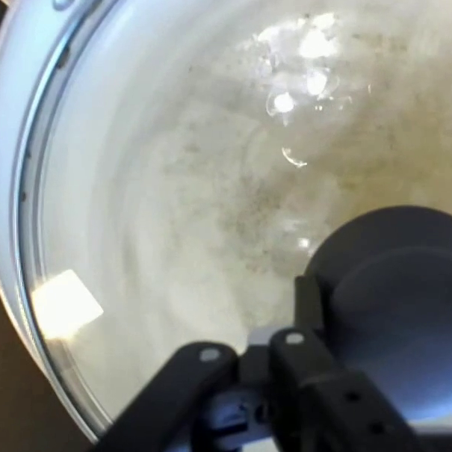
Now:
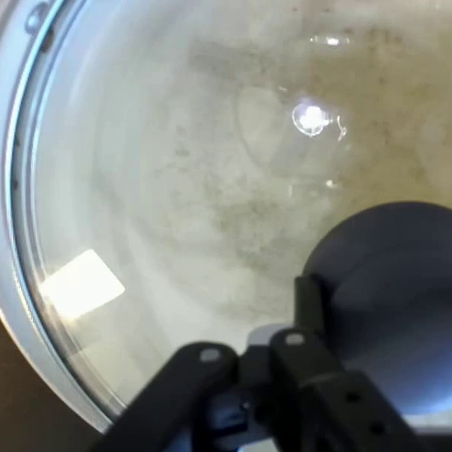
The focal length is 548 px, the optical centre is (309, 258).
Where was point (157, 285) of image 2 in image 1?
[153, 281]
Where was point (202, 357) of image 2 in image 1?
on the gripper
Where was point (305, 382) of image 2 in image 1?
on the gripper
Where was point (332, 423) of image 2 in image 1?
on the gripper
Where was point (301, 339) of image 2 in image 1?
on the gripper
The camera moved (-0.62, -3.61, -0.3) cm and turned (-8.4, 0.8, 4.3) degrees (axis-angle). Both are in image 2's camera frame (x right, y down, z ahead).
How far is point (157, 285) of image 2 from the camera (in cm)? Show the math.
In image 1: (153, 281)
Lens distortion: small
Without the rotation = (153, 281) rotated by (8.4, -0.8, -4.3) degrees = (143, 212)
Shift in y = 212 − 285 = -73 px
Pixels from centre = 212 − 258 = -46 px
Depth = (focal length × move down − pixels from centre × move ahead) / shift = (548 × (-3.61) − (-46) × (-0.3)) / (-73) = (-1978.28 − 13.8) / (-73) = -1992.08 / (-73) = 27.3 cm
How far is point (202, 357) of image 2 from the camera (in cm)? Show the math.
In image 1: it moves with the camera, so can't triangulate
Depth by eye ≈ 11.4 cm
